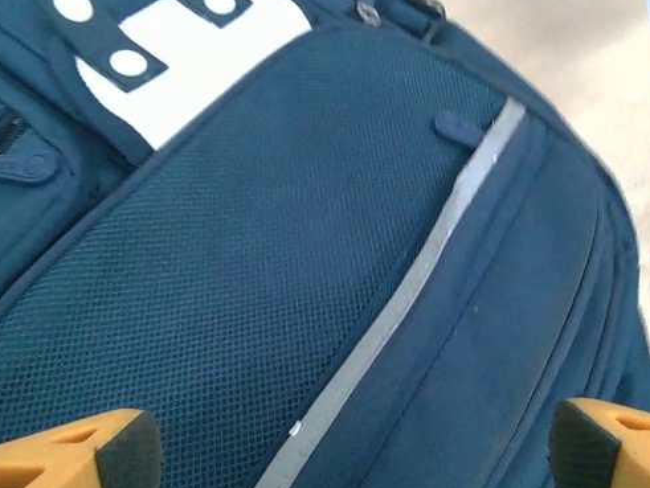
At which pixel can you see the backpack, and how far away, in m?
[326, 255], 0.188 m

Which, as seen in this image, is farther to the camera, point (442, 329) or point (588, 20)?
point (588, 20)

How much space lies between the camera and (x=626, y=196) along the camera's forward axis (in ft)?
1.023

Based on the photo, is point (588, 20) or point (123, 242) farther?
point (588, 20)

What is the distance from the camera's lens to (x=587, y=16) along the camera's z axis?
1.235 ft

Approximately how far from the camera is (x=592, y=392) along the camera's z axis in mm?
186

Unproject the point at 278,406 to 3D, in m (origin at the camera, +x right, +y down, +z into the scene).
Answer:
(-0.014, 0.051, 0.163)

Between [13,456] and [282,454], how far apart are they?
0.305ft

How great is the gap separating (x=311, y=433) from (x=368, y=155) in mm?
109

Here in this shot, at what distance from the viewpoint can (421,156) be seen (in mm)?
212

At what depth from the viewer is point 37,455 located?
7.5 centimetres

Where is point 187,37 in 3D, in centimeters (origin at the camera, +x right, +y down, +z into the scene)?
(-6.1, -9.2, 23.2)

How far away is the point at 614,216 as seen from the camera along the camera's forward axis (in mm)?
219

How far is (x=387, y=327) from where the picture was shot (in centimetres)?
17.3

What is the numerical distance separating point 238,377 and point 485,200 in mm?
110

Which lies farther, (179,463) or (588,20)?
(588,20)

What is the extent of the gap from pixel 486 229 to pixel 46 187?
0.534 feet

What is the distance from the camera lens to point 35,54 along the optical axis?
214 millimetres
